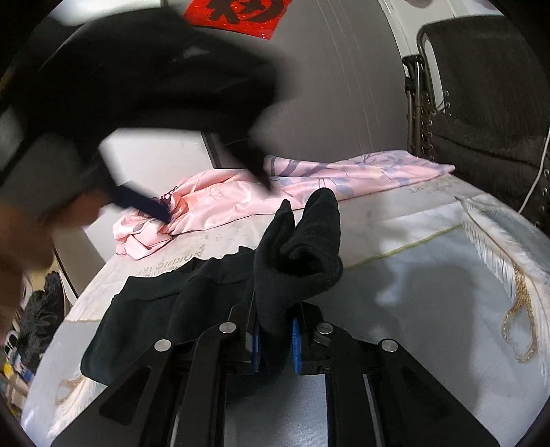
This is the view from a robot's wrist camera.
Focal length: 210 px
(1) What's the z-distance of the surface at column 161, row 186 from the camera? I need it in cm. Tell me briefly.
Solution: It's roughly 68.8 cm from the lens.
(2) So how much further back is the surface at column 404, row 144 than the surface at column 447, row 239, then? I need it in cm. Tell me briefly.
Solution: By about 45.6 cm.
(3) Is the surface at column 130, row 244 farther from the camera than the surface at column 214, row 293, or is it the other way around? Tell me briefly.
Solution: The surface at column 130, row 244 is more distant.
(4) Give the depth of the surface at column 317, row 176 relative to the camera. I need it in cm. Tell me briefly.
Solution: Close to 47.4 cm.
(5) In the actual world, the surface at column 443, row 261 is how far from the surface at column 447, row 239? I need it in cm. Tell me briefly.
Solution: It's about 4.7 cm.
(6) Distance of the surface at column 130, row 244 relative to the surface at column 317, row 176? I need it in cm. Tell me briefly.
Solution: ~52.4 cm
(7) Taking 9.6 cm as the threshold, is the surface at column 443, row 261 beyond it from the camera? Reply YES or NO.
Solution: YES.
